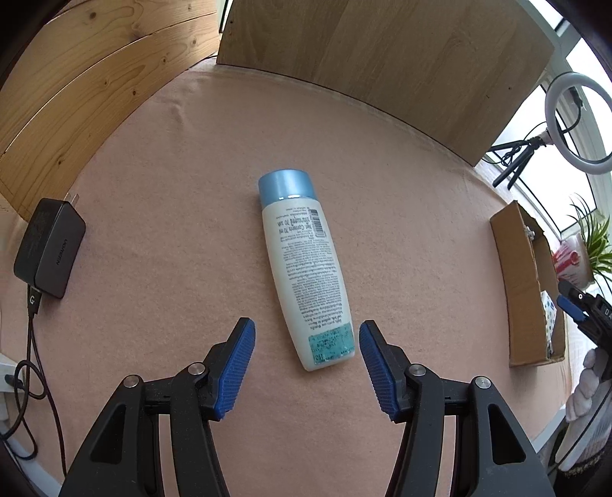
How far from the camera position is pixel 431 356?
179 millimetres

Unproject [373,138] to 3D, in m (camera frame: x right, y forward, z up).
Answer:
(0.090, 0.281, 0.166)

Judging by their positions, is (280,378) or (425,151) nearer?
(280,378)

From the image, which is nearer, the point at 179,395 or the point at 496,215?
the point at 179,395

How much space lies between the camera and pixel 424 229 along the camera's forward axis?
23.8 centimetres

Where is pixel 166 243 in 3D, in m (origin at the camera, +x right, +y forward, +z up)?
(-0.102, 0.149, 0.013)

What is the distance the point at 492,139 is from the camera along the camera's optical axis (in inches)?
12.85

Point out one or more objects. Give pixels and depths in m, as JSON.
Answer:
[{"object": "pale blue cap", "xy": [287, 186], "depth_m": 0.164}, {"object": "pink felt table cover", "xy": [172, 153], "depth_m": 0.178}]

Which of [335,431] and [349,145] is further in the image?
[349,145]

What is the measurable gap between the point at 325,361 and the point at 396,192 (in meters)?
0.20

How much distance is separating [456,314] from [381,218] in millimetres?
129

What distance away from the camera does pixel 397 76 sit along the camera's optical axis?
27.9cm

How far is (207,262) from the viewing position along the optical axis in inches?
6.06

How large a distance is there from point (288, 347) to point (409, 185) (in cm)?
23.3

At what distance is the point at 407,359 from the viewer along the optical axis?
0.08 metres

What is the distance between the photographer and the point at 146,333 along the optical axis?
122mm

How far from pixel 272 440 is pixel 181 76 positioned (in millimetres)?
445

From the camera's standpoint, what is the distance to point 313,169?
220 mm
